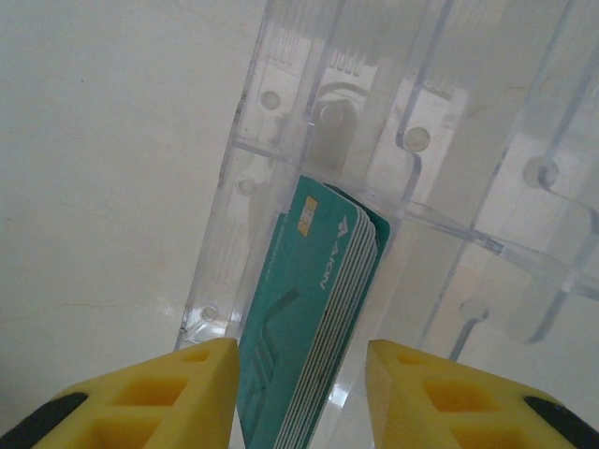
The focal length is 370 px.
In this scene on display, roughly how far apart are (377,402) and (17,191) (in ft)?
0.560

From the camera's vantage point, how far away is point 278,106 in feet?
0.488

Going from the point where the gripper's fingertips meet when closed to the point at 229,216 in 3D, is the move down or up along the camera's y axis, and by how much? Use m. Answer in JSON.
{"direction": "up", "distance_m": 0.037}

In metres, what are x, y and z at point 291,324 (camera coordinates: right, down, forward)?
(-0.002, 0.028, 0.102)

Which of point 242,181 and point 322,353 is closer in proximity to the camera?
point 322,353

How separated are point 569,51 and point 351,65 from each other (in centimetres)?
8.5

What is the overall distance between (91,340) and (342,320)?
0.147 m

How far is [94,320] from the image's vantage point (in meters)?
0.175

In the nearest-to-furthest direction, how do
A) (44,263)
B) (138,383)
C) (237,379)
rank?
(138,383) → (237,379) → (44,263)

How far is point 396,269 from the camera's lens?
16.4 cm

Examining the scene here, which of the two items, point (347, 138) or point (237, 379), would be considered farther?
point (347, 138)

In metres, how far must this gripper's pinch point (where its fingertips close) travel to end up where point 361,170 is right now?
0.086

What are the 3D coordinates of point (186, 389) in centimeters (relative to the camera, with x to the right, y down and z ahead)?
(-2.0, 3.0, 6.6)

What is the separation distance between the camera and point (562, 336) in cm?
17.0

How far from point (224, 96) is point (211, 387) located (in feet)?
0.378

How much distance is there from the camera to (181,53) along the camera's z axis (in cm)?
14.5

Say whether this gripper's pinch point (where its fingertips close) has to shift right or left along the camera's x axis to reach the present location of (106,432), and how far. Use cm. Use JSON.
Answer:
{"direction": "left", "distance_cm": 3.3}

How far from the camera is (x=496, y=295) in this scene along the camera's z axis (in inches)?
6.53

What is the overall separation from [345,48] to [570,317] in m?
0.156

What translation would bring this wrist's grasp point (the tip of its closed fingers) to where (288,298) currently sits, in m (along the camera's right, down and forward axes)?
(-0.004, -0.012, 0.014)

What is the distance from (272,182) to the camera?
0.513 feet

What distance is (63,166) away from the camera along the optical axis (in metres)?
0.157

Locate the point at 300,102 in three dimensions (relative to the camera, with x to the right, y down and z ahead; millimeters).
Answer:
(1, -49, 148)

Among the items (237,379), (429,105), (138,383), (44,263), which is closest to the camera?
(138,383)

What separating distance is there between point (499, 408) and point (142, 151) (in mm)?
150

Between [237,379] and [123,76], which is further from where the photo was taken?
[123,76]

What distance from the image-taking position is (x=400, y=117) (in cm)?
14.8
